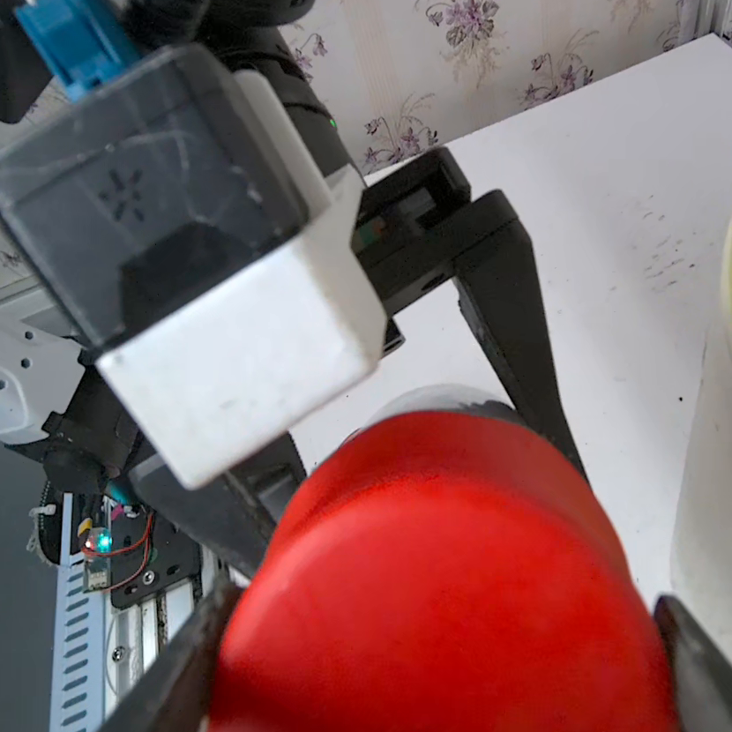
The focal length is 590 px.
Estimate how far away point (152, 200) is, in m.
0.072
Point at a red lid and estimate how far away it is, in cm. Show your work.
Pixel: (442, 674)
Edge pixels: (233, 617), (649, 617)
Apparent size = 649 - 233 = 416 px
Real size ≈ 5.6 cm
Depth = focal length · real size / apparent size = 590 · 5.6 / 416 = 7.9 cm
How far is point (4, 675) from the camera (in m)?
0.457
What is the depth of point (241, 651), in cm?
7.8
